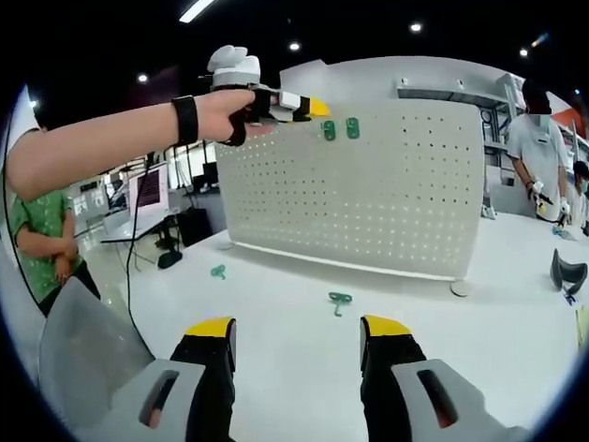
Please estimate how far the surface at (317, 392) lies from the black wristband at (186, 120).
[A] 0.355 metres [B] 0.217 metres [C] 0.132 metres
[A]
Is the surface at (373, 328) or the black wristband at (186, 120) the nearer one?
[A] the surface at (373, 328) [B] the black wristband at (186, 120)
[A]
Need depth of the surface at (350, 252) from the camera.
[A] 0.446 metres [B] 0.633 metres
[A]
Is the surface at (317, 392) more distant from the camera than 0.1 metres?
[A] Yes [B] No
[A]
Can you measure the surface at (221, 278) to the surface at (277, 178)?
[A] 0.543 metres [B] 0.156 metres [C] 0.291 metres [D] 0.084 metres
[C]
how far is it the surface at (366, 311) to the surface at (397, 342)
[A] 0.274 metres [B] 0.412 metres
[A]
